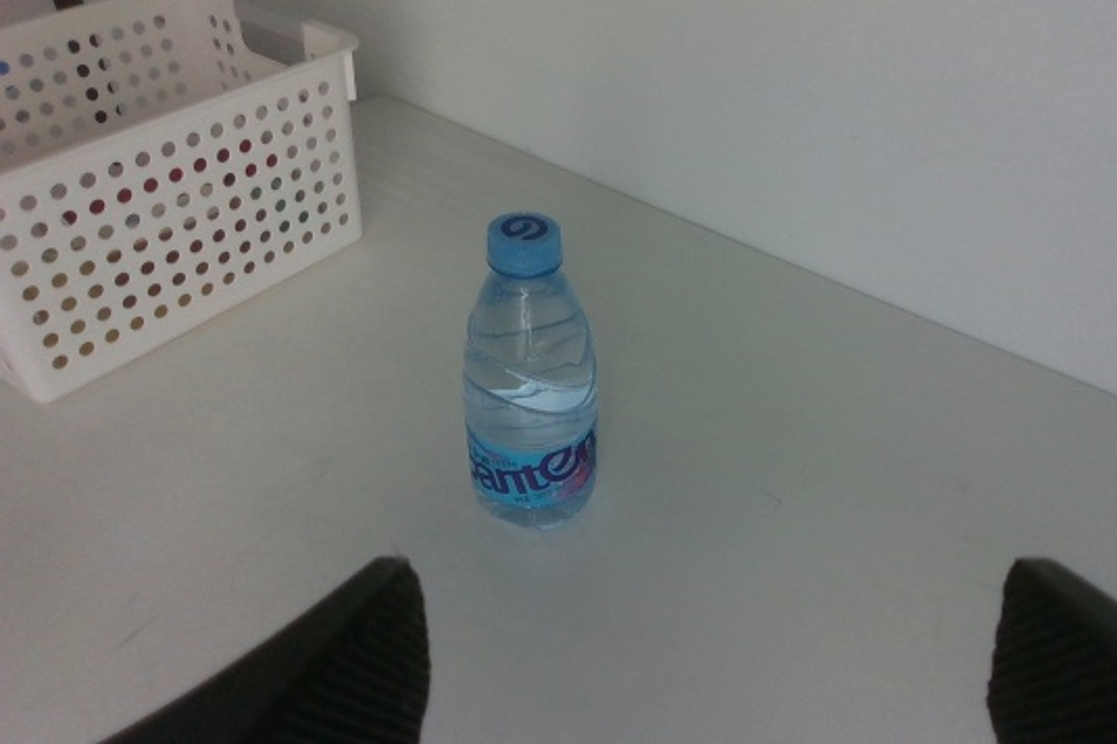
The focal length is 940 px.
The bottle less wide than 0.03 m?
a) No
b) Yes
a
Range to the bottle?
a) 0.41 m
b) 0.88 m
a
